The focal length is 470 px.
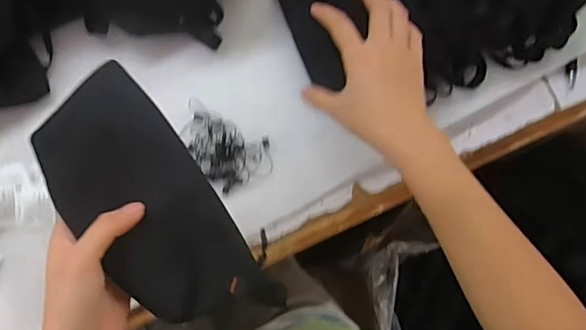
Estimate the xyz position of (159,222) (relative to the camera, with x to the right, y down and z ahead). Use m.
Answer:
(-0.096, 0.041, 0.327)

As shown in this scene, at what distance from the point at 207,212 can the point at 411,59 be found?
0.233 m

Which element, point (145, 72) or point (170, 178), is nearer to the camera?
point (170, 178)

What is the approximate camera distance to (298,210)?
0.507m

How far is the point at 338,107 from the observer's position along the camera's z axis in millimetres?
434

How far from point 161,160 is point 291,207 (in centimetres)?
20.5

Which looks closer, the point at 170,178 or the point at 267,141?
the point at 170,178

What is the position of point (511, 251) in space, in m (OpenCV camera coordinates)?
(0.171, 0.070, 0.383)

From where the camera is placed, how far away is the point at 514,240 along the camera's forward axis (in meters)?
0.387

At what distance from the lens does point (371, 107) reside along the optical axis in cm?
42.4

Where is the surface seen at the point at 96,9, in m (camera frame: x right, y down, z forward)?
(-0.201, -0.156, 0.482)

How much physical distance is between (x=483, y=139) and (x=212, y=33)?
33.0cm

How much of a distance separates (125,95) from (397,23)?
250 millimetres

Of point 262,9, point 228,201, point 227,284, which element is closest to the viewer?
point 227,284

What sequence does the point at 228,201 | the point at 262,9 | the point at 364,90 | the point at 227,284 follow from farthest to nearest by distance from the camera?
1. the point at 262,9
2. the point at 228,201
3. the point at 364,90
4. the point at 227,284

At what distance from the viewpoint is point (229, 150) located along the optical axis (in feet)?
1.629

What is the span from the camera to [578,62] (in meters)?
0.607

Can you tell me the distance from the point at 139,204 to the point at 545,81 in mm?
508

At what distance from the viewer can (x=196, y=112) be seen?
50.5cm

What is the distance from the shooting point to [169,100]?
1.655 feet

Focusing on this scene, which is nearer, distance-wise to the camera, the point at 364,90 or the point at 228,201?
the point at 364,90

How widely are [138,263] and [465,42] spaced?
15.65 inches

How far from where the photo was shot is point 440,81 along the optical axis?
1.758 ft
